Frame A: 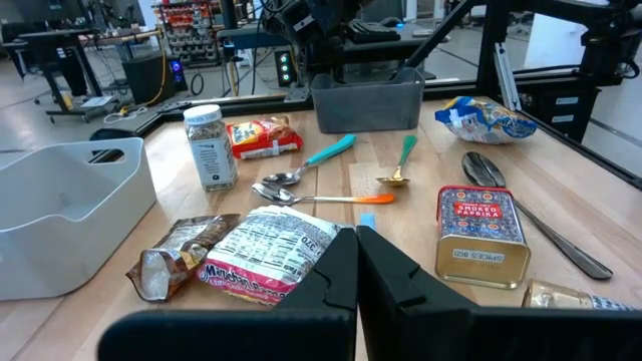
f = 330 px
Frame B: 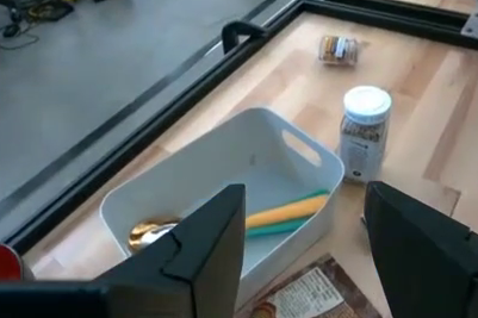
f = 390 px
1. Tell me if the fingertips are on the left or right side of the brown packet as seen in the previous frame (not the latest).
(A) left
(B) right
(B)
